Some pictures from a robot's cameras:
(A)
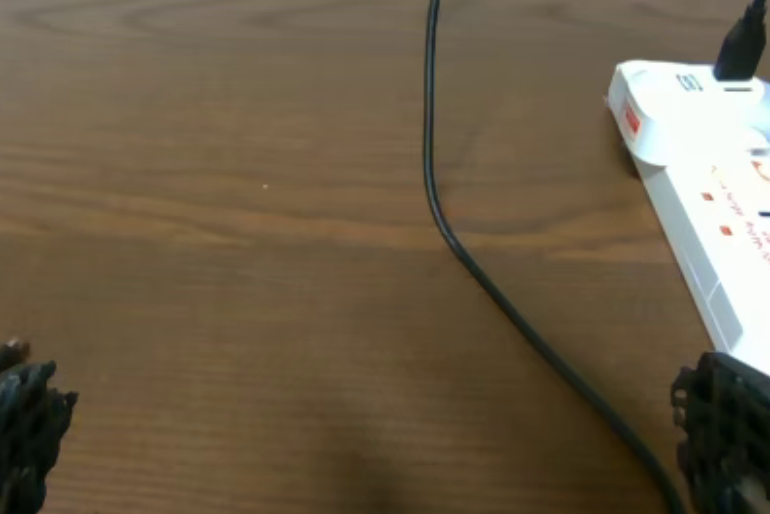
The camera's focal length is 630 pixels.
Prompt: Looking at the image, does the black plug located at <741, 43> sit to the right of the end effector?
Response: Yes.

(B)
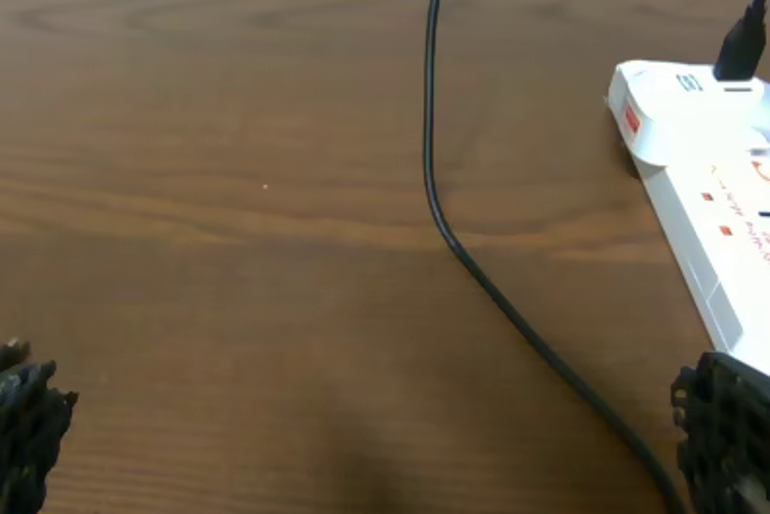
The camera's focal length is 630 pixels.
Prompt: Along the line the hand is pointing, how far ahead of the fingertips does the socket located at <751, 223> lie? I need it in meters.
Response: 0.169 m.

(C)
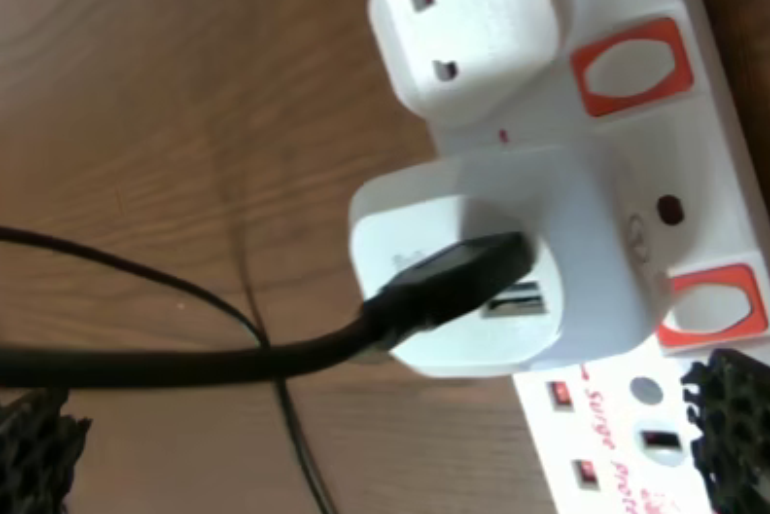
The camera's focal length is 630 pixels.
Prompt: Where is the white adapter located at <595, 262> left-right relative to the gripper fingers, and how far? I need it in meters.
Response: Right 0.043 m.

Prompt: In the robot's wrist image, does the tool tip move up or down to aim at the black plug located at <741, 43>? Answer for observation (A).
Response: Up.

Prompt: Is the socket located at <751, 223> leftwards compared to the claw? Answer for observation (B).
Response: No.

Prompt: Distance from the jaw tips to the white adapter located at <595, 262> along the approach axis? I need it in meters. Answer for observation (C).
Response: 0.026 m.

